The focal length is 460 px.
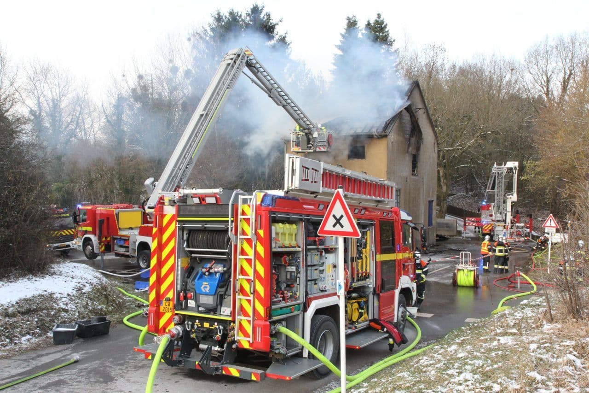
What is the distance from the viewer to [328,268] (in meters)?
6.74

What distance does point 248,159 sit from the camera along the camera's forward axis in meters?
22.5

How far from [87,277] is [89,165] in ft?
68.2

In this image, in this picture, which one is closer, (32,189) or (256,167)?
(32,189)

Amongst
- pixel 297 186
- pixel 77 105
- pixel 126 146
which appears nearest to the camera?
pixel 297 186

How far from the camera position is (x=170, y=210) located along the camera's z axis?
636 centimetres

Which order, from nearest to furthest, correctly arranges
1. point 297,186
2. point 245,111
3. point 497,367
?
1. point 497,367
2. point 297,186
3. point 245,111

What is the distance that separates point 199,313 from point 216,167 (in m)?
15.4

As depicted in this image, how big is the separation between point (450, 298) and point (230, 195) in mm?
8822

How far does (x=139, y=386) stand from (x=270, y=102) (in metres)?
15.6

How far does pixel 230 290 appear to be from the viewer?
5.95 meters

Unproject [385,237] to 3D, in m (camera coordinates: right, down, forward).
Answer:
(1.65, 0.74, 8.31)

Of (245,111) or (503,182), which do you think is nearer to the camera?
(245,111)

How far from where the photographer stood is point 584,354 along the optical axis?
5020 mm

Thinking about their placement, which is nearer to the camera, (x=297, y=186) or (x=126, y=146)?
(x=297, y=186)

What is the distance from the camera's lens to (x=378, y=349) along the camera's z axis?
311 inches

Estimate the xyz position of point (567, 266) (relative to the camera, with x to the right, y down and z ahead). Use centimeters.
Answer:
(395, 101, 668)

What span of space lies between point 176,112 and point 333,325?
19.4 meters

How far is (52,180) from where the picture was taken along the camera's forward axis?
11188mm

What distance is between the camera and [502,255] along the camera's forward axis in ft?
55.2

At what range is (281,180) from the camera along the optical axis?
2261 centimetres

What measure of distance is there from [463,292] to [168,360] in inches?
404

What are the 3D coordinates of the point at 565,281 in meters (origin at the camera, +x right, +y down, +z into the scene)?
(3.79, 1.19, 6.45)
